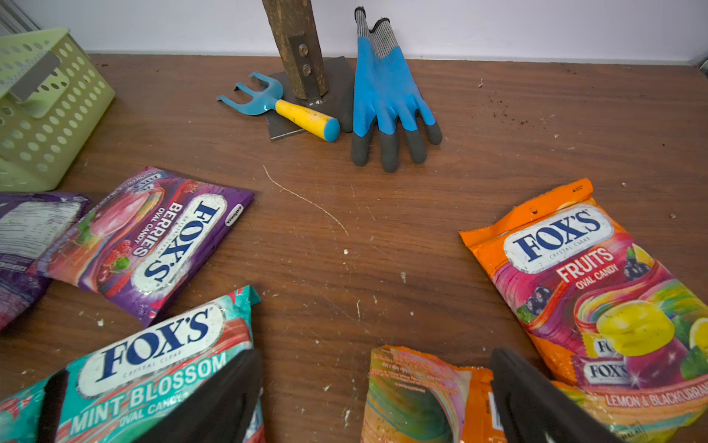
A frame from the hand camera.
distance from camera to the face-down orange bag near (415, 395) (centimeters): 16.1
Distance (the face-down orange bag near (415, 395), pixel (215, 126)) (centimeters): 38.9
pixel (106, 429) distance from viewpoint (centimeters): 15.7
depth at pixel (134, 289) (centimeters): 21.0
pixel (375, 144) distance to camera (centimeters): 31.2
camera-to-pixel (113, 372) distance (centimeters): 17.5
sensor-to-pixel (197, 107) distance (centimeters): 38.0
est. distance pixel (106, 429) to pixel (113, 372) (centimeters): 3.3
